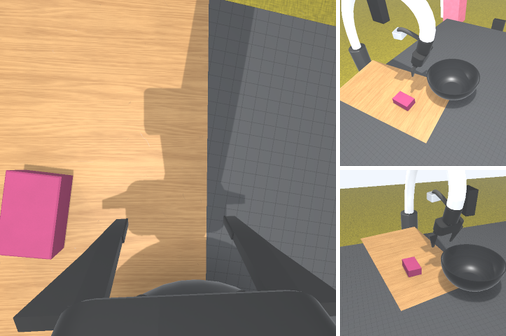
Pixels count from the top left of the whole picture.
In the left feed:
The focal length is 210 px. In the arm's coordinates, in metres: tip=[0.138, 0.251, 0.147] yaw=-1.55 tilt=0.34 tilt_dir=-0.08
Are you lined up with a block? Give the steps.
Block: pixel (34, 214)
Spot straight below the gripper: (169, 203)
Offset right in the image ≈ -0.113 m
Offset up in the image ≈ -0.001 m
Image right, in the arm's axes = (cos(yaw), sin(yaw)) = (cos(-1.55), sin(-1.55)) = (0.021, -1.000)
Image up, in the arm's axes = (-sin(yaw), cos(yaw)) = (1.000, 0.021)
Move = offset right · image right + offset up · image up = -0.113 · (0.021, -1.000) + (-0.001) · (1.000, 0.021) = (-0.003, 0.113) m
Target = tip + move = (0.138, 0.251) + (-0.003, 0.113) = (0.135, 0.364) m
Length of the move = √((-0.003)² + 0.113²) = 0.113 m
Lined up (within 0.02 m)? 0.113 ≥ 0.02, so no
